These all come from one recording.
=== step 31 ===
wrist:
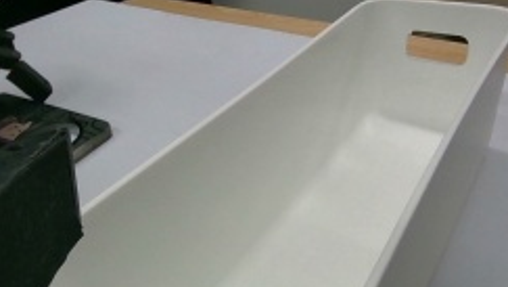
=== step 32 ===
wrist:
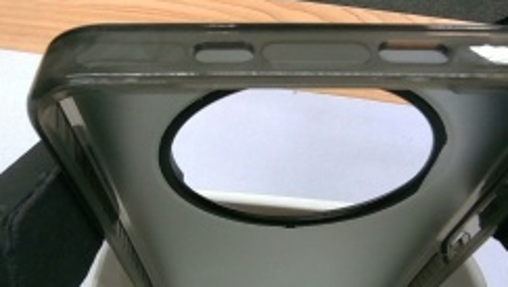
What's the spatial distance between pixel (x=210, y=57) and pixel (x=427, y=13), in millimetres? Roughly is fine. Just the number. 1307
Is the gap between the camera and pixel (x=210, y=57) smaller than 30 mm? No
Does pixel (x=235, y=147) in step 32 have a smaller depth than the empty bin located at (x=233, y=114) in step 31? No
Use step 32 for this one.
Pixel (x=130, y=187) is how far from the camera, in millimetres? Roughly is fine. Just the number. 78
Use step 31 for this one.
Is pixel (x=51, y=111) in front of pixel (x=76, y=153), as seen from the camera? No
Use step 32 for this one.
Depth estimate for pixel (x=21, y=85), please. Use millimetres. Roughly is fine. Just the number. 264
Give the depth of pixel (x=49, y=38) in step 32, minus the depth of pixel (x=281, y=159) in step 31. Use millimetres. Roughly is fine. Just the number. 56
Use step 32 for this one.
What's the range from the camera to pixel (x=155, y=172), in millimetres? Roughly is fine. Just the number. 75
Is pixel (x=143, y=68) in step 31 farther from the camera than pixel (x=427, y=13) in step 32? No
